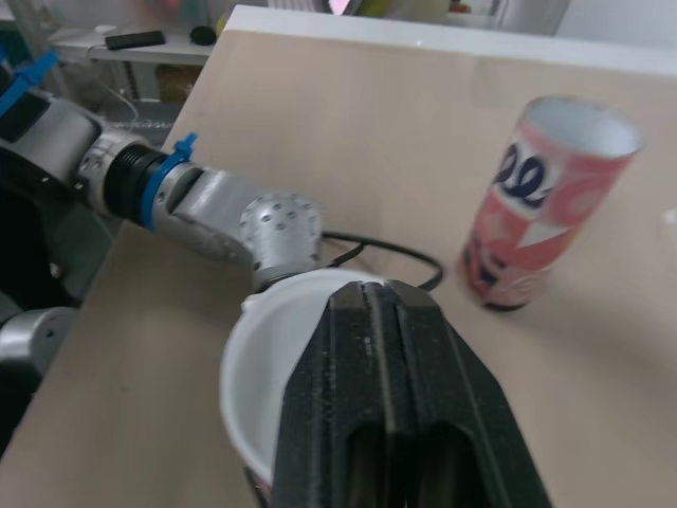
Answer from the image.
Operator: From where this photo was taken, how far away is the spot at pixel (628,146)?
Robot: 24.1 cm.
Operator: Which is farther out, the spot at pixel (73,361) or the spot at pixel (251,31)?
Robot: The spot at pixel (251,31).
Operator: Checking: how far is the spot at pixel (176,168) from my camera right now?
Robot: 27.6 cm.
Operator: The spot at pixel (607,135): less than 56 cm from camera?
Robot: Yes.
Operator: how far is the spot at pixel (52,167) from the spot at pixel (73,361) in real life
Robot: 12.9 cm.
